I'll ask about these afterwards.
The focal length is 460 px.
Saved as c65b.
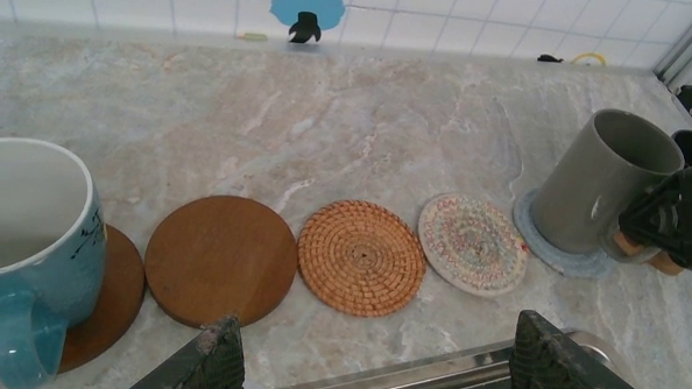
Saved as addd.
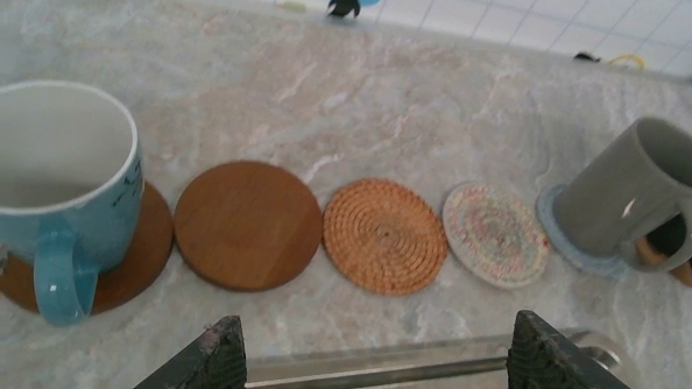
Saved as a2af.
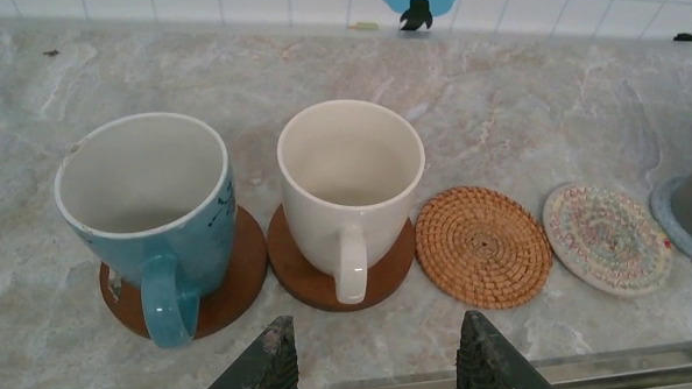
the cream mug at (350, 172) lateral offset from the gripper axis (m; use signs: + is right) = -0.017
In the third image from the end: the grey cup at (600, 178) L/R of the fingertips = right
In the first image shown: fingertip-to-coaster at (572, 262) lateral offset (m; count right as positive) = 0.187
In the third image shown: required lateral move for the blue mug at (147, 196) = left
